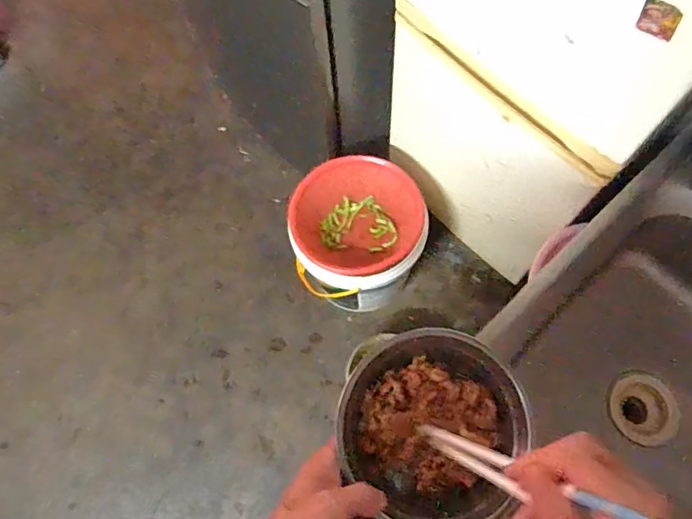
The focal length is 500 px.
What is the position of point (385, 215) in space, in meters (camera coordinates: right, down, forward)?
(0.106, -0.116, 1.315)

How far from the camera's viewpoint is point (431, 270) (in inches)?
58.98

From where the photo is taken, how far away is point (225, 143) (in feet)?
5.584

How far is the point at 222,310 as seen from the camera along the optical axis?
1.510 m

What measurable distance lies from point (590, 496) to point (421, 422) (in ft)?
0.604

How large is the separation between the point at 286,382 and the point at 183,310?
38.7 centimetres

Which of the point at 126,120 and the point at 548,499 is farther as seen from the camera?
the point at 126,120

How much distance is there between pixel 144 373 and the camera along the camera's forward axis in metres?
1.500

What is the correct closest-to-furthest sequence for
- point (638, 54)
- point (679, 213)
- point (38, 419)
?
point (638, 54), point (679, 213), point (38, 419)

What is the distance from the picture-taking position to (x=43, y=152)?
1853 mm

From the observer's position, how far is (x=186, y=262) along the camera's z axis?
1599mm

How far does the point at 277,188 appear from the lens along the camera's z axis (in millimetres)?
1584

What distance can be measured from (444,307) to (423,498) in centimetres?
110.8

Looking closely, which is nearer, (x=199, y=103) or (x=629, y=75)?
(x=629, y=75)

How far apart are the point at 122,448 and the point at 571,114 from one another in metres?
1.371

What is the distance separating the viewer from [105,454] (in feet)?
4.612

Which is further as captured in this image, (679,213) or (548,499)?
(679,213)

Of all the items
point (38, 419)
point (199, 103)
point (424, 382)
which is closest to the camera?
point (424, 382)

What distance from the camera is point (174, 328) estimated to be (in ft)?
5.021

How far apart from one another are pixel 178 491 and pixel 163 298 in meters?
0.556

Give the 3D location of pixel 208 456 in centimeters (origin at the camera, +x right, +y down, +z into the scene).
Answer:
(-37.2, 53.5, 138.3)

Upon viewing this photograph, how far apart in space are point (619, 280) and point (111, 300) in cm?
141.7

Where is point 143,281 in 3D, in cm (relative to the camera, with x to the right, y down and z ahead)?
(-62.6, 6.9, 160.1)
